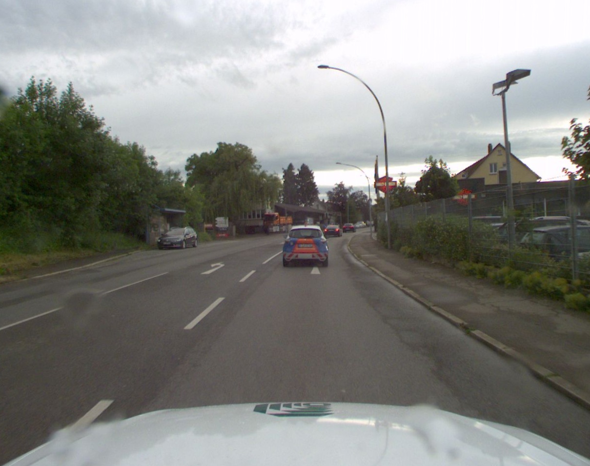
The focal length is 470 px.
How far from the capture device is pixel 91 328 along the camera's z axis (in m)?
7.11

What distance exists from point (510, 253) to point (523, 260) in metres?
0.36

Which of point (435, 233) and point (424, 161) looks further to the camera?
point (424, 161)

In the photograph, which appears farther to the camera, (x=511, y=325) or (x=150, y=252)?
(x=150, y=252)

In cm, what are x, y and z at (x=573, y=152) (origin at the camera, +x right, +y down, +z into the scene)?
(585, -166, 1003)

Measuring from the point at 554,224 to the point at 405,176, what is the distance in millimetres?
67771

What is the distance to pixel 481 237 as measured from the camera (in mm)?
12664

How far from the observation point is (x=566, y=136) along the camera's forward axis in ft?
32.1

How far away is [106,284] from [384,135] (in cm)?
1765

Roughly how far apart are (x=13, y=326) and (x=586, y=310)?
346 inches

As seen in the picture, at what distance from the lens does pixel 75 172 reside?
2405 cm

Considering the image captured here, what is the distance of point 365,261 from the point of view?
61.6ft

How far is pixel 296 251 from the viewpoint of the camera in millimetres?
16907

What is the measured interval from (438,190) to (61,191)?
19.8 m

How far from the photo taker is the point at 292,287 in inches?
449

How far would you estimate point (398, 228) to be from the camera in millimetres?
24279

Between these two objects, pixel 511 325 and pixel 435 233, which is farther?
pixel 435 233

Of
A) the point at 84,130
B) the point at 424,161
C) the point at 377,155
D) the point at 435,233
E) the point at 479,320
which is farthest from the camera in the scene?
the point at 377,155

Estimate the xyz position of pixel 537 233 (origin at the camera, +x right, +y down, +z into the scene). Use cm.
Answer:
(492, 0, 972)

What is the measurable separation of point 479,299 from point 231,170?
67572 millimetres

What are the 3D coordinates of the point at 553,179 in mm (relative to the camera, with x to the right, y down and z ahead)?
(4726, -964, 8753)

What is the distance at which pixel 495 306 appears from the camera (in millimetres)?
8021

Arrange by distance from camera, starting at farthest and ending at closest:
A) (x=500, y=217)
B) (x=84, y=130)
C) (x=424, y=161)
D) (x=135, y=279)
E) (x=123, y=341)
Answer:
1. (x=424, y=161)
2. (x=84, y=130)
3. (x=135, y=279)
4. (x=500, y=217)
5. (x=123, y=341)
